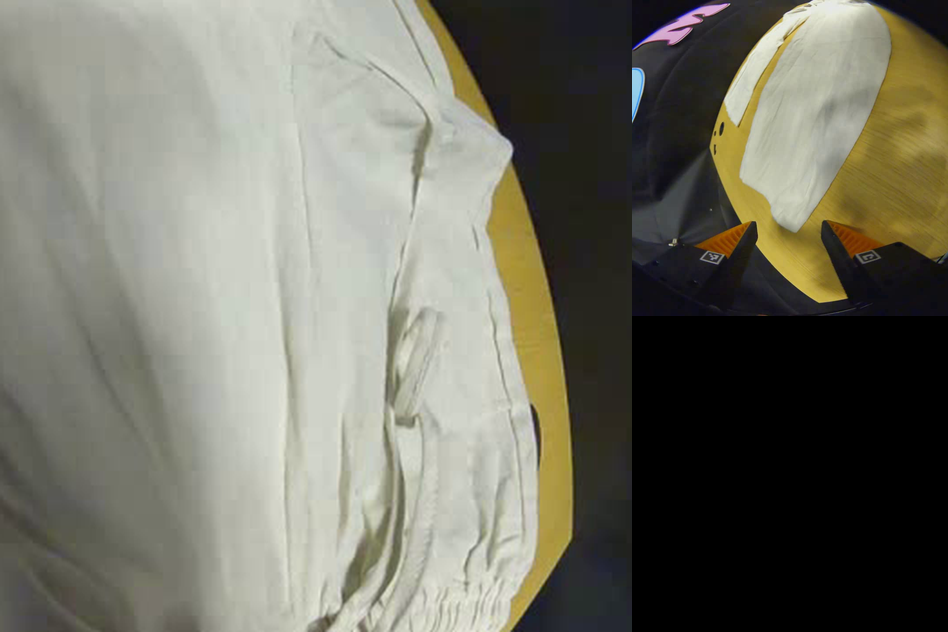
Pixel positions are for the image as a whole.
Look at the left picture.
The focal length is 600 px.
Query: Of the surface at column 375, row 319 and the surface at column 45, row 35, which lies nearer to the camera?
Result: Pretty sure it's the surface at column 45, row 35.
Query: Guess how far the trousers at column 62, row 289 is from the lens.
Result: I'd estimate 0.116 m.
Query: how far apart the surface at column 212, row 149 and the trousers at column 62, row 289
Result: They're about 0.073 m apart.
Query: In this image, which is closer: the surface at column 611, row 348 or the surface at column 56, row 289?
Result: Pretty sure it's the surface at column 56, row 289.
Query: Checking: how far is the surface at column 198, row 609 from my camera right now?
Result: Its depth is about 0.121 m.
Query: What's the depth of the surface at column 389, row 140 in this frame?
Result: It's about 0.259 m away.
